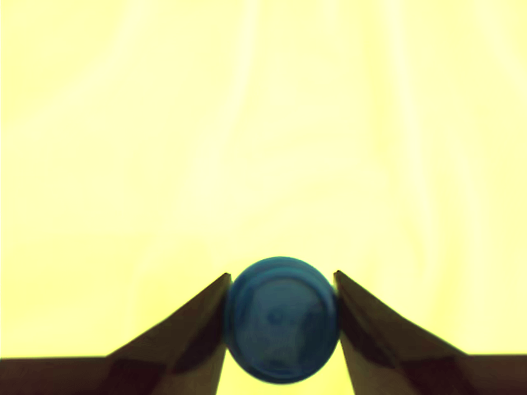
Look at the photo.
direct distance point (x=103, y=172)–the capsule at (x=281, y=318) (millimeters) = 123
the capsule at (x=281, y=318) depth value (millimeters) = 103
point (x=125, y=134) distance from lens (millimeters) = 184
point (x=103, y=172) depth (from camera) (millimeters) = 181
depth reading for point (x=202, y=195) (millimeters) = 181
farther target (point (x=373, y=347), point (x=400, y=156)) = point (x=400, y=156)
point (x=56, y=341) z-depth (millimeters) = 169
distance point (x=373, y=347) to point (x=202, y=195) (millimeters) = 114
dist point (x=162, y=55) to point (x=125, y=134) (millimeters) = 44
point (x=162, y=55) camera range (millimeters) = 188
